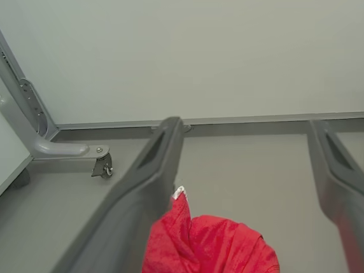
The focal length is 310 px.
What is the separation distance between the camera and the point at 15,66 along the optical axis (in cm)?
91.1

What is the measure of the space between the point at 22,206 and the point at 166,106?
1.527 feet

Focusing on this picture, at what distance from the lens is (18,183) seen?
0.97m

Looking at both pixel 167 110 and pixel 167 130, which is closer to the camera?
pixel 167 130

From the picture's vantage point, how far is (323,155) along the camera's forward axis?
0.08 meters

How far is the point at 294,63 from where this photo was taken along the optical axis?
0.70m

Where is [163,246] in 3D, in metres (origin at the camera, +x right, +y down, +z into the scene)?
(-0.025, 0.157, 0.460)

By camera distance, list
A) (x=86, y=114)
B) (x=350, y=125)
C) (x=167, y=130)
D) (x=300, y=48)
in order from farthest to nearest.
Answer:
1. (x=86, y=114)
2. (x=350, y=125)
3. (x=300, y=48)
4. (x=167, y=130)

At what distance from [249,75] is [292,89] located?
0.371ft

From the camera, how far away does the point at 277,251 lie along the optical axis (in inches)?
23.13

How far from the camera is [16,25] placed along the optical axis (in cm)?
83.9

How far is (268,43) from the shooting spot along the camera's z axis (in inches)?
27.00

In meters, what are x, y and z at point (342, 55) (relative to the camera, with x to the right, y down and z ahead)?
(0.367, -0.186, 0.653)

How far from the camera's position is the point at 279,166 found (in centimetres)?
76.0

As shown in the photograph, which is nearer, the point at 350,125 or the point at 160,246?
the point at 160,246

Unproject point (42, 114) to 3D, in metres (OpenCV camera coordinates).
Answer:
(-0.412, -0.067, 1.002)

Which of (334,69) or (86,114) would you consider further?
(86,114)

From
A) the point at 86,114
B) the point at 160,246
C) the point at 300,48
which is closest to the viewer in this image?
the point at 160,246

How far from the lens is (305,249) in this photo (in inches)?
22.59

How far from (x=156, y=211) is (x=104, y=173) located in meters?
0.82

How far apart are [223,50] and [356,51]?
30.7 centimetres

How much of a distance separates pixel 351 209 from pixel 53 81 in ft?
3.12

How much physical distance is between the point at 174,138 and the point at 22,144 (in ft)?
2.95
